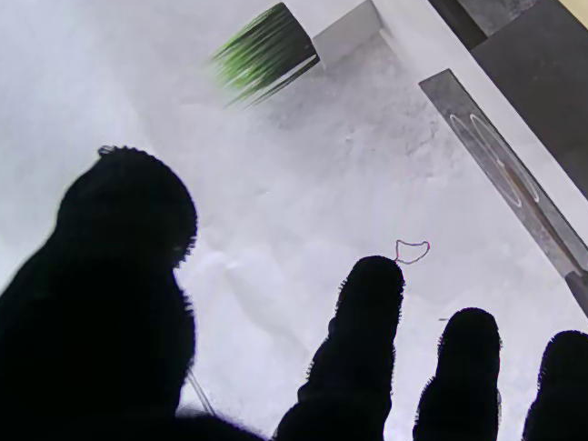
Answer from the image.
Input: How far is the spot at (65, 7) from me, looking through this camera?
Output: 71.4 centimetres.
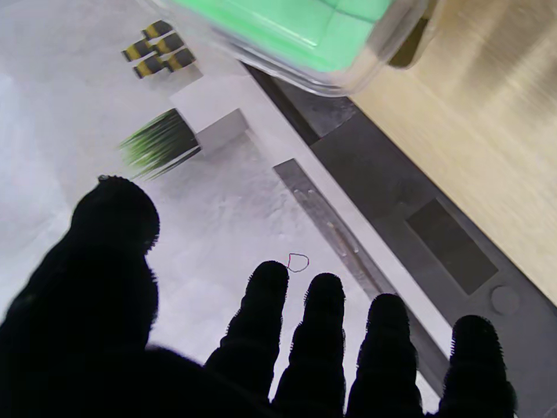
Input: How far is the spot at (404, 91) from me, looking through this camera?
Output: 28.4 centimetres.
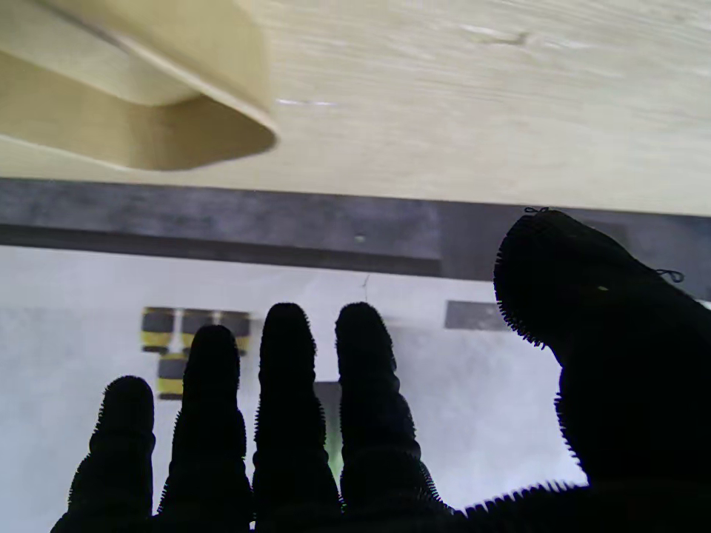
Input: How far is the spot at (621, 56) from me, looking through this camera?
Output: 20.9 centimetres.
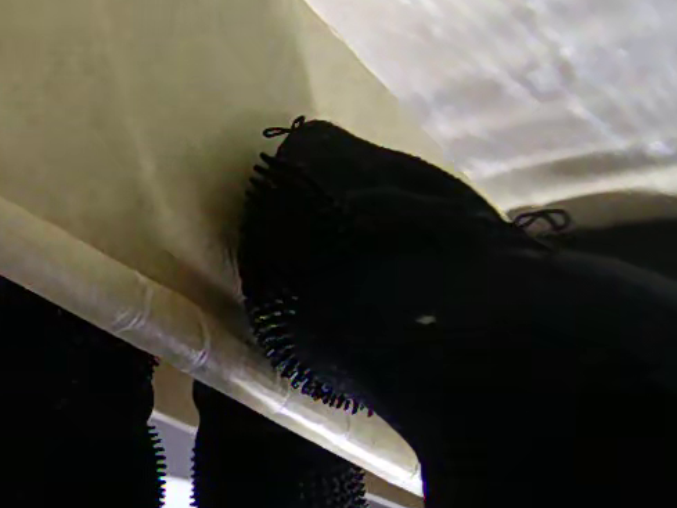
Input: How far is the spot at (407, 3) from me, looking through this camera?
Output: 19.2 centimetres.
